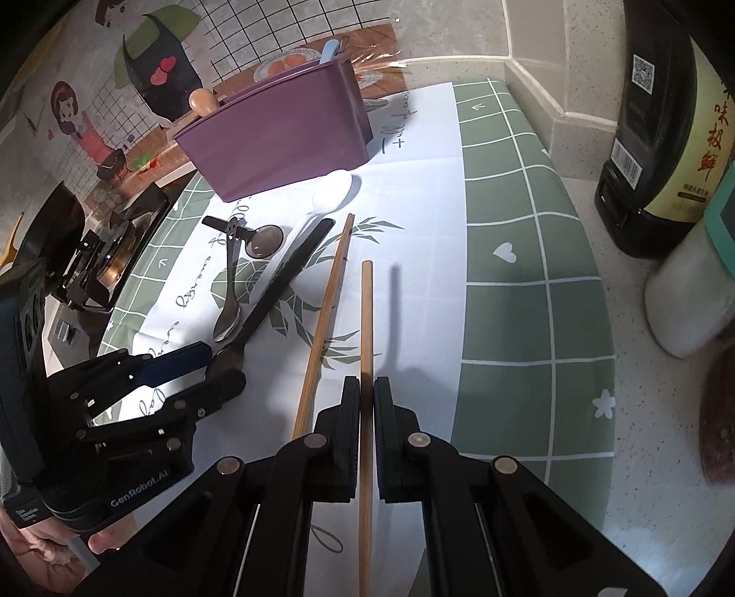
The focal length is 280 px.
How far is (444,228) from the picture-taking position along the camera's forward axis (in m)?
0.180

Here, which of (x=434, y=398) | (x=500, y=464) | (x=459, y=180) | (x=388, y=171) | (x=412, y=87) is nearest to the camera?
(x=500, y=464)

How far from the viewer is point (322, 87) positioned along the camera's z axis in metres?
0.166

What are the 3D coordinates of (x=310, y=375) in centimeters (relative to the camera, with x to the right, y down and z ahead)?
(-3.1, 3.6, 15.4)

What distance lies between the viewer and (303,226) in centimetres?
22.2

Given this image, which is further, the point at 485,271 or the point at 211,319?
the point at 211,319

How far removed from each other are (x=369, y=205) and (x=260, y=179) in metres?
0.130

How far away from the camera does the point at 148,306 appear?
24.3 centimetres

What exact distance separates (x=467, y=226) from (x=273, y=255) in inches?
5.87

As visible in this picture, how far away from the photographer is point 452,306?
154 mm

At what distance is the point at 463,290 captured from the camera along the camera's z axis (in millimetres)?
156

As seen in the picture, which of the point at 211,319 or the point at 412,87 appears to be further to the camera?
the point at 412,87

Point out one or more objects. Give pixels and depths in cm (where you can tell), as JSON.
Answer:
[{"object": "dark bottle", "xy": [665, 137]}, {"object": "held chopstick", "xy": [366, 413]}, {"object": "purple holder", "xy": [275, 147], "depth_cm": 21.8}, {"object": "cloth", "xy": [413, 183], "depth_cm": 20.9}]

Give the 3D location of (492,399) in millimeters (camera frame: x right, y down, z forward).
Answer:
(61, 42, 122)

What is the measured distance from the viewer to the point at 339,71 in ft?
0.529

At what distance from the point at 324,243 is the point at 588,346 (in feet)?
0.612

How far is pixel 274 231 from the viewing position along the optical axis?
22.9cm

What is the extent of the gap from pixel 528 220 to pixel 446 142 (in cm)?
12.3
